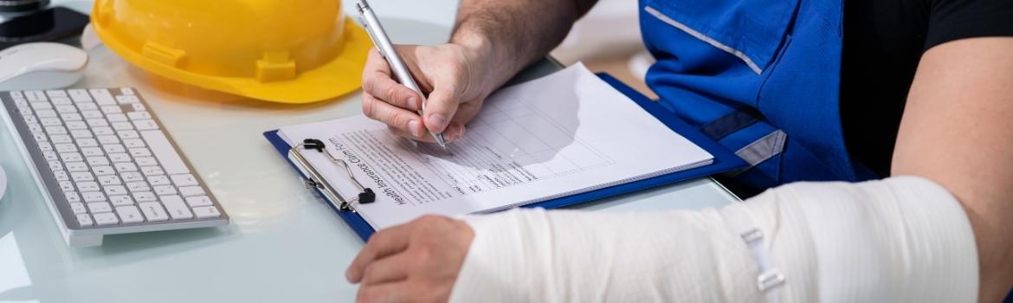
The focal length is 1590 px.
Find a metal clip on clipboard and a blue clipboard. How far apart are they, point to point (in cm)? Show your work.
Metal clip on clipboard: pixel (323, 183), depth ~ 108.4 cm
Blue clipboard: pixel (628, 188), depth ~ 110.8 cm
Gap in the image plane ~ 21.0 cm
Depth gap = 110.8 - 108.4 = 2.4 cm
Distance = sqrt(gap in the image plane**2 + depth gap**2) = sqrt(21.0**2 + 2.4**2) = 21.1 cm
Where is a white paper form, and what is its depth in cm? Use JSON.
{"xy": [506, 152], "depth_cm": 114.8}
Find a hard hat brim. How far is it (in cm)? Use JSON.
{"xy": [279, 90], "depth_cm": 121.7}
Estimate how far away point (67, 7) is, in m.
1.341
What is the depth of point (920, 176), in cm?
99.8
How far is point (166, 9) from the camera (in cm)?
118.8
